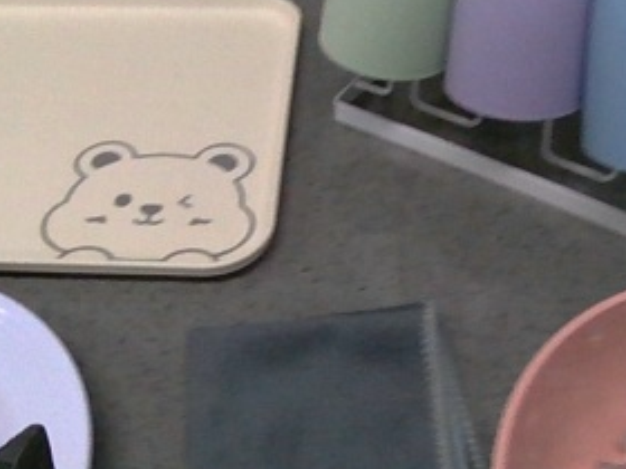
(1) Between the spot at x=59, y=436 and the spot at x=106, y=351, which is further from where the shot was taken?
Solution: the spot at x=106, y=351
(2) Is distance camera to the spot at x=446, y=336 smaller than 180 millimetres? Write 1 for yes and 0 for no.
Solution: 0
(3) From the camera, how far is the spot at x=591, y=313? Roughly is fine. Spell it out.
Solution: three hundred eight millimetres
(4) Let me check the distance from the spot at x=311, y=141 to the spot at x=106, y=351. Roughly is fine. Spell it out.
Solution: one hundred eighty-six millimetres
